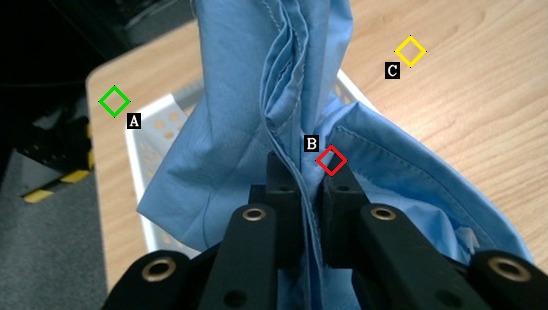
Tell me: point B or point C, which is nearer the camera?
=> point B
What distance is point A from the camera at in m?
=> 0.364 m
